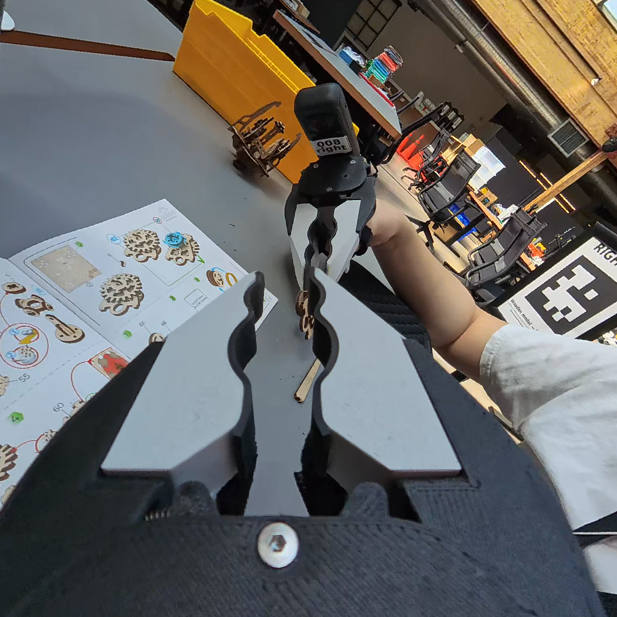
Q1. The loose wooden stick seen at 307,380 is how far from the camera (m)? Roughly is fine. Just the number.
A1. 0.29

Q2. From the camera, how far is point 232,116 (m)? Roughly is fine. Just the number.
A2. 0.52

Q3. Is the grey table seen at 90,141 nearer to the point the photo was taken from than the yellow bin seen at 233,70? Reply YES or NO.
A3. YES.

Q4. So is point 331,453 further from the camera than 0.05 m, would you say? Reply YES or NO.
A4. YES.

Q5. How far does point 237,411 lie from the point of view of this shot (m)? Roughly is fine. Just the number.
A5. 0.07

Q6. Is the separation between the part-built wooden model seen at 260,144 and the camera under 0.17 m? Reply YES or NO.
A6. NO.

